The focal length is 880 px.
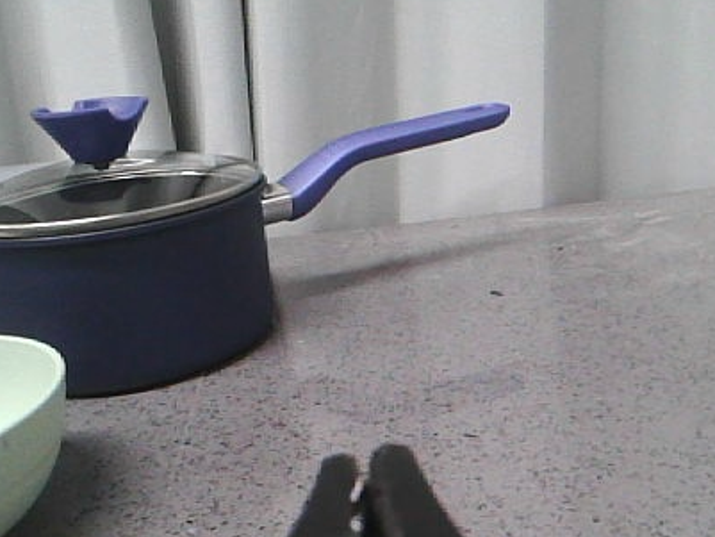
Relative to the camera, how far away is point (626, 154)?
728 millimetres

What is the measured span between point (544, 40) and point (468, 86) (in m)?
0.07

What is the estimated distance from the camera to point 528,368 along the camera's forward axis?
16.55 inches

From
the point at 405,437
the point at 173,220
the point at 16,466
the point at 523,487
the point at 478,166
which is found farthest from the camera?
the point at 478,166

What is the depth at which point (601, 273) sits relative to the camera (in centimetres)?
54.2

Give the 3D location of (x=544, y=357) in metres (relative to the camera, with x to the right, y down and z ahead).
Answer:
(0.092, 0.044, 0.430)

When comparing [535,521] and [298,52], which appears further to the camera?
[298,52]

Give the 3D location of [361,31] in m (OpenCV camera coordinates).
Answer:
(0.003, -0.182, 0.675)

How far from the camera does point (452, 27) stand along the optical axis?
67.0 cm

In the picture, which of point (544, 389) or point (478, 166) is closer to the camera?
point (544, 389)

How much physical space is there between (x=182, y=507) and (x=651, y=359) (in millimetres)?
226

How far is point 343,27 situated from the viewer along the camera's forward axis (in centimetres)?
67.0

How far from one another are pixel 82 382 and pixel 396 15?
15.16 inches

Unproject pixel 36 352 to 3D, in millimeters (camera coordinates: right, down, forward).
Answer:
(-129, 34, 353)

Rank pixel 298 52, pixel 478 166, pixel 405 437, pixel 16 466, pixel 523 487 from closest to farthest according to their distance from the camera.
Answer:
pixel 16 466, pixel 523 487, pixel 405 437, pixel 298 52, pixel 478 166

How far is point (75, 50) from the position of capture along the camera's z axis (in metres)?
0.66

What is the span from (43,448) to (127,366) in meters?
0.13

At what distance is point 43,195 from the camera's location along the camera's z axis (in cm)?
46.7

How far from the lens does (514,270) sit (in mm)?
567

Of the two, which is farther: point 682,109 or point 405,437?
point 682,109

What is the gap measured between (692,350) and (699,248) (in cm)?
16.7

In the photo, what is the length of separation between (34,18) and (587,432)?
520 mm

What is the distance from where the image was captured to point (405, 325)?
0.49 m
